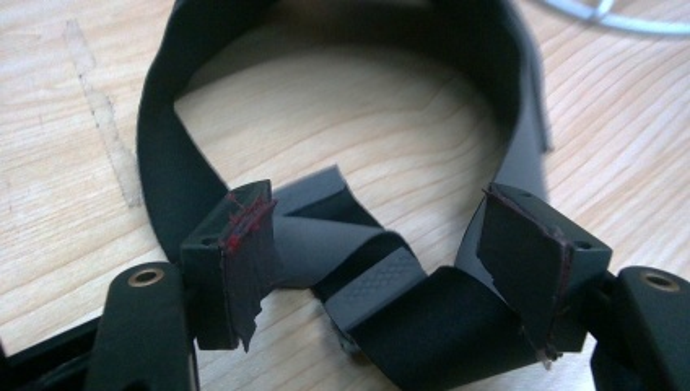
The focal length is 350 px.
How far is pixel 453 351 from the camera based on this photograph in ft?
0.251

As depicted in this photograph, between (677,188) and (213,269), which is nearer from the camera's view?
(213,269)

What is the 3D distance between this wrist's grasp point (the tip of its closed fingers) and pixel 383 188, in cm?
2.2

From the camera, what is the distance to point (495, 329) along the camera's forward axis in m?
0.077

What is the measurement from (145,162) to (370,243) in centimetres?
9.2

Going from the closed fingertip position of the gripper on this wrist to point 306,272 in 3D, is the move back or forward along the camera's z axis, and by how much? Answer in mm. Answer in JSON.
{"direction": "back", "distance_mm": 21}

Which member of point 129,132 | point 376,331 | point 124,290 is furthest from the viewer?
point 129,132

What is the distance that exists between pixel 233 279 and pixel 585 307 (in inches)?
2.64

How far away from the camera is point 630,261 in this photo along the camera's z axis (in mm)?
113

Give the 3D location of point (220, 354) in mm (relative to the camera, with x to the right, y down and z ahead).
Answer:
(-36, 46, 101)

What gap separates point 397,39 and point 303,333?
0.148m

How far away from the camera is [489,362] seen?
7.7cm

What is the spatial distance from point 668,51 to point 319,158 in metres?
0.179

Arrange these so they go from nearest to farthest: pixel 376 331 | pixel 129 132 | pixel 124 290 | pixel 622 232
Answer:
pixel 124 290 → pixel 376 331 → pixel 622 232 → pixel 129 132

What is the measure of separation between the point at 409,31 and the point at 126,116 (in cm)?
14.3

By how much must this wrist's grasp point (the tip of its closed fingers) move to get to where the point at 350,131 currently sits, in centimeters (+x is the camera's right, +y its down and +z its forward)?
(-0.7, -3.5, 3.5)

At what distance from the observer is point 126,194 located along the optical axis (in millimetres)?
134

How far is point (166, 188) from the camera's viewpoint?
0.392 feet

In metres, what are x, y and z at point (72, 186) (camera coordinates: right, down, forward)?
(-0.107, -0.004, 0.137)

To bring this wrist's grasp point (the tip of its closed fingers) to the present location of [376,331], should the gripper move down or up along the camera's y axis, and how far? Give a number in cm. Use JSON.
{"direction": "down", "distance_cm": 2.4}

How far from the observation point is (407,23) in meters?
0.184

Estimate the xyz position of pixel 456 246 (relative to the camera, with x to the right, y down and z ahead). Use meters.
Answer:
(0.036, 0.016, 0.114)

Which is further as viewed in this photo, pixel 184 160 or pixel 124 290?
pixel 184 160

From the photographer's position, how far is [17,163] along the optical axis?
14.4 centimetres

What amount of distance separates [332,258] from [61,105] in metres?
0.158

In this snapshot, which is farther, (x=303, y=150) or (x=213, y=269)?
(x=303, y=150)

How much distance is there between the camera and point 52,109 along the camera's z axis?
162 mm
